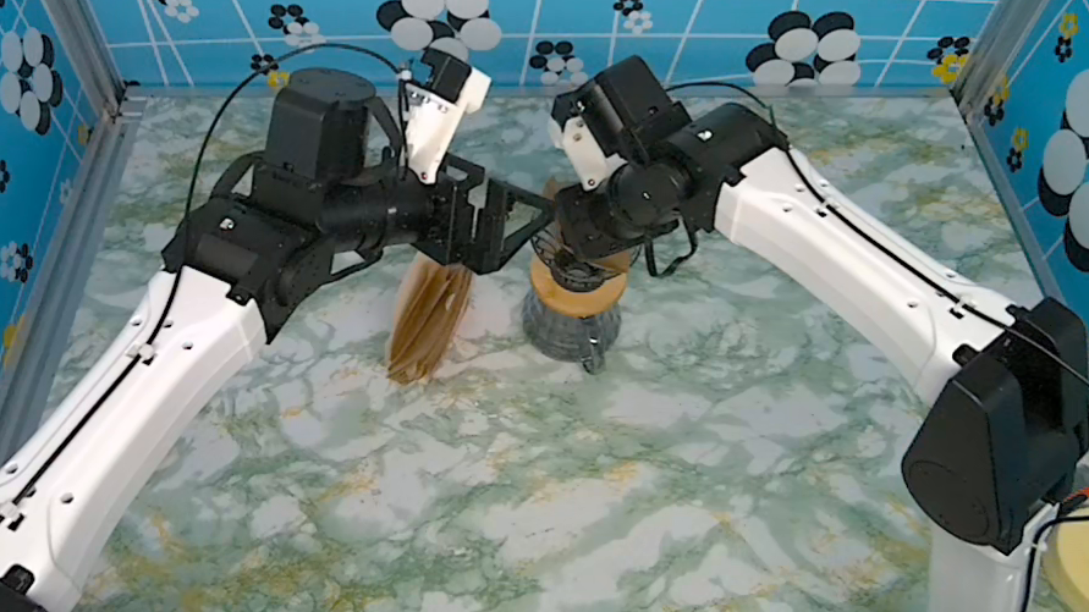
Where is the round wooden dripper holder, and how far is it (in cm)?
(578, 304), 90.1 cm
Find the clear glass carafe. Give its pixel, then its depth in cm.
(587, 340), 90.1 cm
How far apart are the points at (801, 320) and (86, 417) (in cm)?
77.9
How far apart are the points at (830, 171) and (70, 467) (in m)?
0.963
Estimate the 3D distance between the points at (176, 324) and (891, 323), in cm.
40.8
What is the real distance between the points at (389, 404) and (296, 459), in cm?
10.8
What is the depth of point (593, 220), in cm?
77.3
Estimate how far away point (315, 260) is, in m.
0.557
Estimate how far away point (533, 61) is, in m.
1.236
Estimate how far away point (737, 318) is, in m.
1.008
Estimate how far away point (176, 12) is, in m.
1.175
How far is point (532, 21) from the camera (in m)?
1.196
